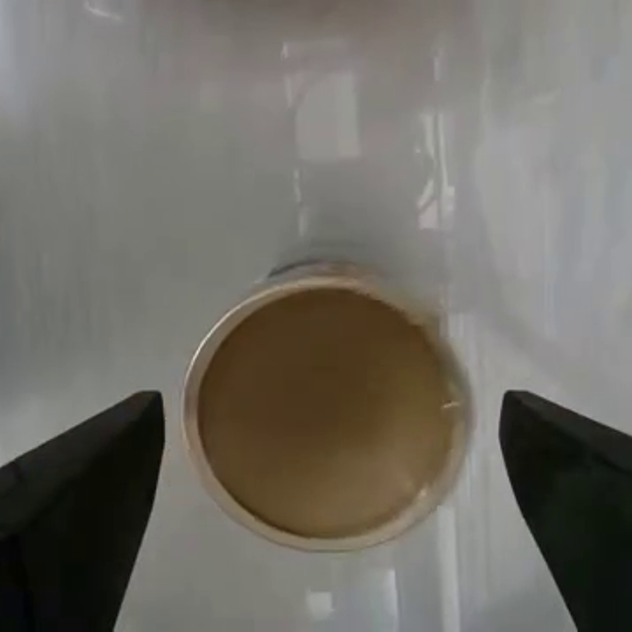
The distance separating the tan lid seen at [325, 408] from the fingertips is 0.4 cm.
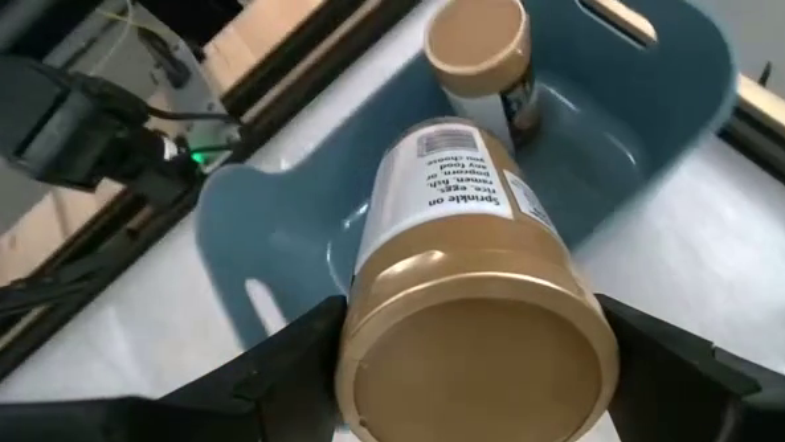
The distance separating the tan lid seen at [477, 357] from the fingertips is 2.4 cm.
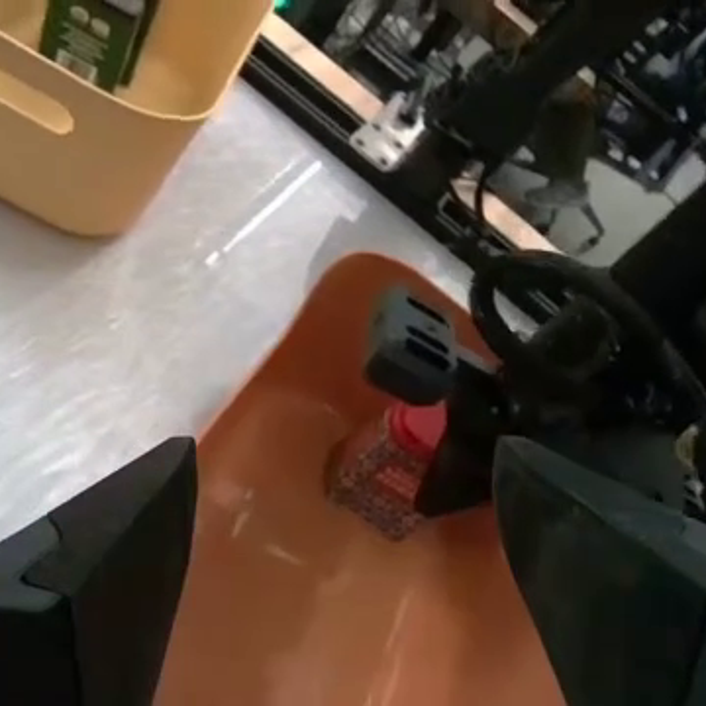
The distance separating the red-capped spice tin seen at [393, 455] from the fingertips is 24.3 cm.
